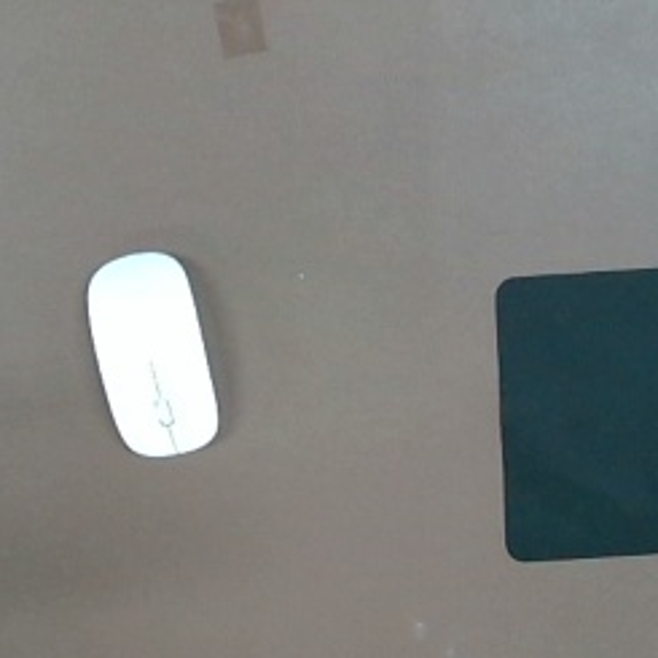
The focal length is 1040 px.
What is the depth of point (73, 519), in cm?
59.3
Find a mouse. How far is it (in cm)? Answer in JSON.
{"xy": [151, 358], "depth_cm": 56.6}
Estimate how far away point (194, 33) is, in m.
0.55
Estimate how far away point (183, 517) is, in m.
0.59
